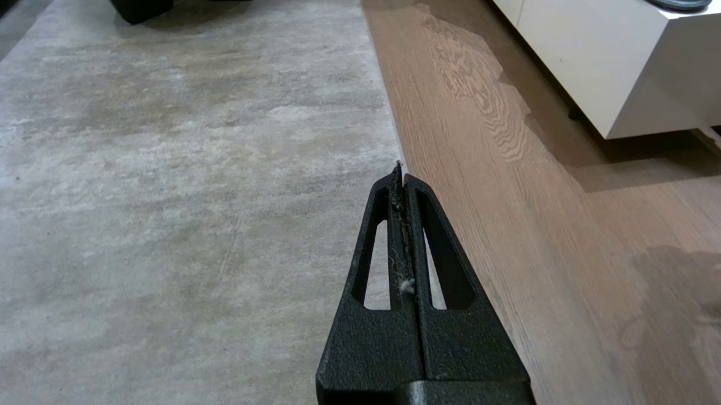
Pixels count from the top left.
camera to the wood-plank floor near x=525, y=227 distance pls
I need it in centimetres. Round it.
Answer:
92 centimetres
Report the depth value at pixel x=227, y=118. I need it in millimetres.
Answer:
1224 millimetres
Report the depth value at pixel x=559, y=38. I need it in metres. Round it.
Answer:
1.07 metres
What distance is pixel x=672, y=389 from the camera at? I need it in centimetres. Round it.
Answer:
68 centimetres
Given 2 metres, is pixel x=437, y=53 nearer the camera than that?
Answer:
yes
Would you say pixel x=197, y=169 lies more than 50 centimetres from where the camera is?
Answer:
yes
